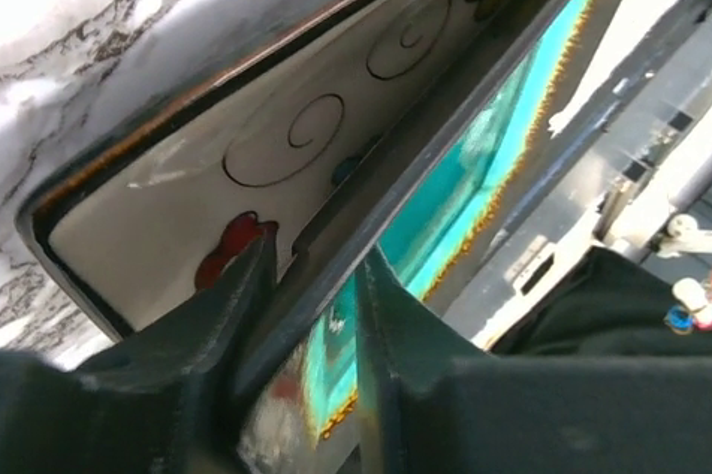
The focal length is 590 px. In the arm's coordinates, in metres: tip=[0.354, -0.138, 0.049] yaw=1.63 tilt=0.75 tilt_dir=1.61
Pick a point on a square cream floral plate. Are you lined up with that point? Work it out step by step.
Square cream floral plate: at (305, 108)
Spot straight below the gripper: (258, 198)
Error right in the image ≈ 0.016 m
Error up in the image ≈ 0.024 m
Image right, in the arm's axes = (cos(yaw), sin(yaw)) = (cos(1.63), sin(1.63)) = (-0.059, 0.998)
Image up, in the arm's axes = (-sin(yaw), cos(yaw)) = (-0.998, -0.059)
Move = error right × image right + error up × image up = 0.016 × (-0.059, 0.998) + 0.024 × (-0.998, -0.059) = (-0.025, 0.015) m
New position = tip + move = (0.354, -0.138) + (-0.025, 0.015) = (0.329, -0.123) m
Length of the move = √((-0.025)² + 0.015²) = 0.029 m
Lined up (within 0.02 m)? 0.029 ≥ 0.02, so no
